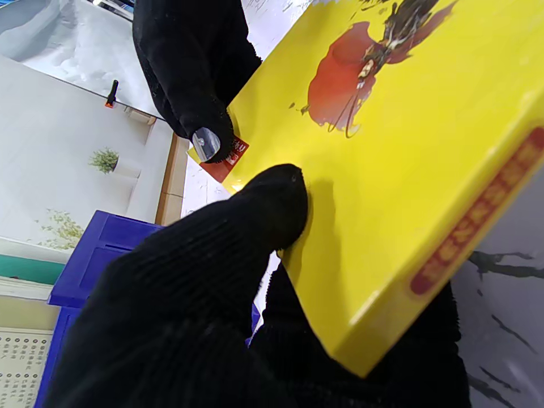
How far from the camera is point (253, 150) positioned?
14.4cm

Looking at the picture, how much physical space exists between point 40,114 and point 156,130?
32.7cm

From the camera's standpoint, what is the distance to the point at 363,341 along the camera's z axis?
0.074m

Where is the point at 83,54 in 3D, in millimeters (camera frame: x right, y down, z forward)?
(-1295, -1026, 2187)

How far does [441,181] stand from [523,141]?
0.059ft

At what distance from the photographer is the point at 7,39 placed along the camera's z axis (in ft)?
6.480

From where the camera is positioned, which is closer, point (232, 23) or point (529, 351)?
point (529, 351)

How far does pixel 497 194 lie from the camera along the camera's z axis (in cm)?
6.8

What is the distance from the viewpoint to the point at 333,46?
135mm

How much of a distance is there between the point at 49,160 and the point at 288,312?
916 millimetres

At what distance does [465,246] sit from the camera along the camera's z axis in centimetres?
7.0

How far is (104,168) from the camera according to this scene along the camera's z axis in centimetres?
87.7

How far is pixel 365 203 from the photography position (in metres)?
0.087

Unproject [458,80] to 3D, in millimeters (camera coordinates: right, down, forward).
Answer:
(49, -33, 81)

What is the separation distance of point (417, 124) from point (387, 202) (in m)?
0.024

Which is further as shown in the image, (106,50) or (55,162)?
(106,50)

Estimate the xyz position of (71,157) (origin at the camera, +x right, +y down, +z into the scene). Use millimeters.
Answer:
(-536, -124, 843)

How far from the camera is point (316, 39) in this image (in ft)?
0.483

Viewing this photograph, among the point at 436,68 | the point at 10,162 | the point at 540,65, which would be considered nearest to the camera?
the point at 540,65

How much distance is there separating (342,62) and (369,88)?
0.026 meters

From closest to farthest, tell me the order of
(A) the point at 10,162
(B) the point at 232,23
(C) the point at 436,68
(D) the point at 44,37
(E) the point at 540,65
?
(E) the point at 540,65
(C) the point at 436,68
(B) the point at 232,23
(A) the point at 10,162
(D) the point at 44,37
